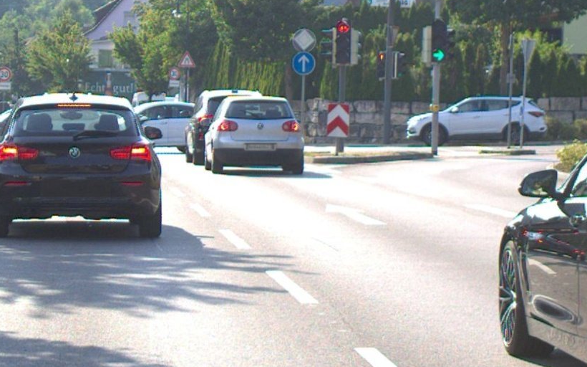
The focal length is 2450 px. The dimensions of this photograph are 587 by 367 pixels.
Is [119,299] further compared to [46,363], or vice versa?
[119,299]

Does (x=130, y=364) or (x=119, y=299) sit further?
(x=119, y=299)

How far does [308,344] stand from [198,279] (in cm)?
473

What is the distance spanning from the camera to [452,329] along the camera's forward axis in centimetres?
1550

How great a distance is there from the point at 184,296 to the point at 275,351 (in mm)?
3659

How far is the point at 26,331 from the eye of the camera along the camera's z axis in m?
15.1

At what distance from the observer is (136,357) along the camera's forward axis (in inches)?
541

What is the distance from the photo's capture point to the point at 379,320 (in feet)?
53.0

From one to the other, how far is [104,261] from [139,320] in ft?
18.1

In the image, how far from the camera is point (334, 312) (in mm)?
16549

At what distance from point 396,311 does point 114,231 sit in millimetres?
9644

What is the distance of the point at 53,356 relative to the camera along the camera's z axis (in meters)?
13.7

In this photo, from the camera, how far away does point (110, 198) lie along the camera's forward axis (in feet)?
78.0

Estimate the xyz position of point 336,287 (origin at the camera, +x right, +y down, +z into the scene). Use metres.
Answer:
(0.33, 0.78, 18.67)

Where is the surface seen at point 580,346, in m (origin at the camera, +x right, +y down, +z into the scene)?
(1.56, 0.88, 13.55)

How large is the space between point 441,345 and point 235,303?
9.35ft

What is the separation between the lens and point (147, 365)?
13.4m

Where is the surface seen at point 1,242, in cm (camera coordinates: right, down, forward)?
(-283, 57, 2363)

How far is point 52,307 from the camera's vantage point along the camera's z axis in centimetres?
1672

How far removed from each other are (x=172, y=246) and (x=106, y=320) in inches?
296
